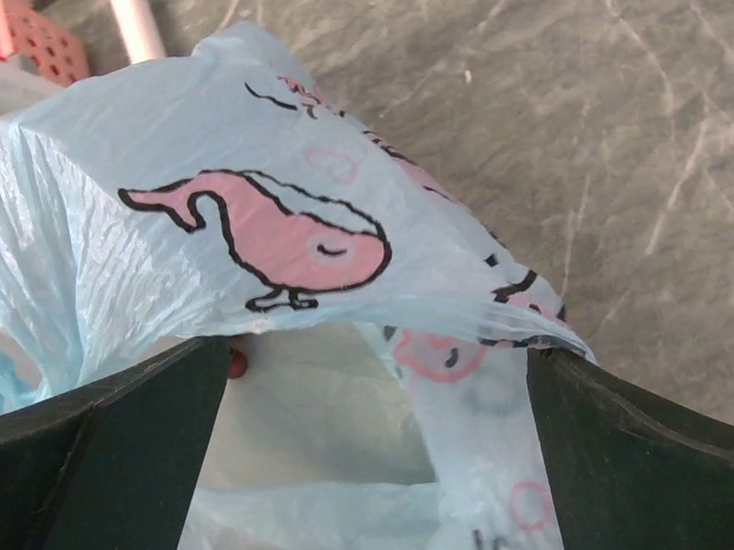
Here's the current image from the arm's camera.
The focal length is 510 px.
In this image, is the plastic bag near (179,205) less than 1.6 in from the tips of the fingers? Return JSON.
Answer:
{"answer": false}
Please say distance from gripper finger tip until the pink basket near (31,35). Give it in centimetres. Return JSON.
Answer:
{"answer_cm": 36.9}
